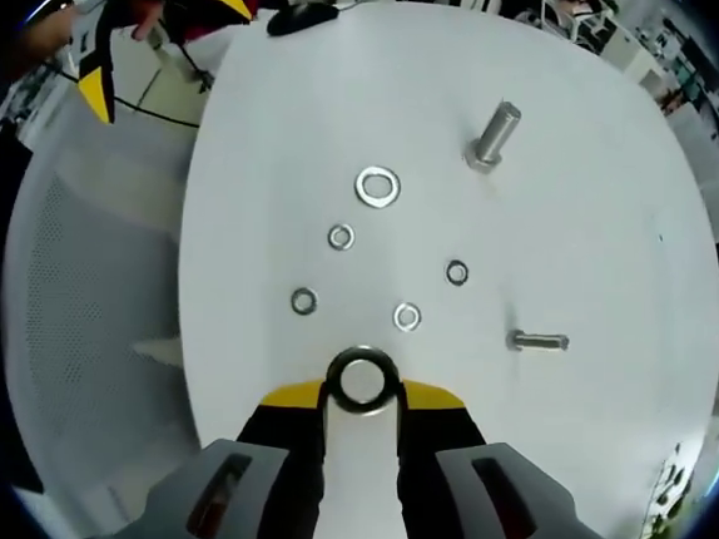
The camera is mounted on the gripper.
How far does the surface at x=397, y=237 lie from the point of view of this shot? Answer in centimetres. I'd estimate 18.8 centimetres.
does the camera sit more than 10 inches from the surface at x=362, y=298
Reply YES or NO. NO
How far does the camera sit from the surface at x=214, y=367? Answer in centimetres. About 17.1 centimetres from the camera.
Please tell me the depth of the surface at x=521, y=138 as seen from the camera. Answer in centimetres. Maybe 20.7 centimetres.
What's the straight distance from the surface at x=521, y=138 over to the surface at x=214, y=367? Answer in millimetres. Roughly 344 millimetres.
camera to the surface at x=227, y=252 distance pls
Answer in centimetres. About 18.9 centimetres from the camera.
